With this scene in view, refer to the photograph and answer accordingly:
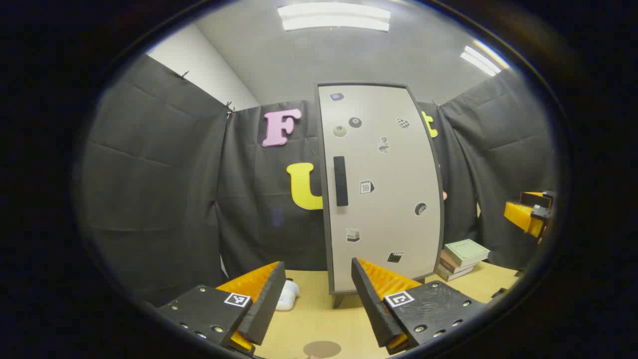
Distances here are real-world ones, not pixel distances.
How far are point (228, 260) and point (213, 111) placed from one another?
1.33m

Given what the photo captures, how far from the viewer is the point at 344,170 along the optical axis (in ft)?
1.42

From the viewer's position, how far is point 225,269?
0.89 m

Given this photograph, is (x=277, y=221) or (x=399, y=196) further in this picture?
(x=277, y=221)

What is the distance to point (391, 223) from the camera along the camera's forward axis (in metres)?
0.42

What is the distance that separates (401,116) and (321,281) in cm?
95.4

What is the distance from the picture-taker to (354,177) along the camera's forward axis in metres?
0.46

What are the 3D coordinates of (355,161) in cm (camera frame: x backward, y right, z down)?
(-46.6, 11.4, -6.8)

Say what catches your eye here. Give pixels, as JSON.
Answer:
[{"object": "table", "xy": [319, 319]}]

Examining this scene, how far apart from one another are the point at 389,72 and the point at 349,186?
2.45m

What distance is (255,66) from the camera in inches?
68.27

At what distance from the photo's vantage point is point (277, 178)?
3.321 feet

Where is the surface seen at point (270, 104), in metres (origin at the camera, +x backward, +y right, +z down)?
(-1.199, -0.408, -0.760)

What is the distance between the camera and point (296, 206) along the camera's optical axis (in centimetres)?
95.7

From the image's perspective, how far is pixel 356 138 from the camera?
1.567 feet

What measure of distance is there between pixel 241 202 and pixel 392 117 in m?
1.00

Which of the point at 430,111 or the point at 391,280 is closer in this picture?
the point at 391,280

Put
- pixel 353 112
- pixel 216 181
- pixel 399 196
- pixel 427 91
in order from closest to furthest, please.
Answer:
pixel 399 196, pixel 353 112, pixel 216 181, pixel 427 91
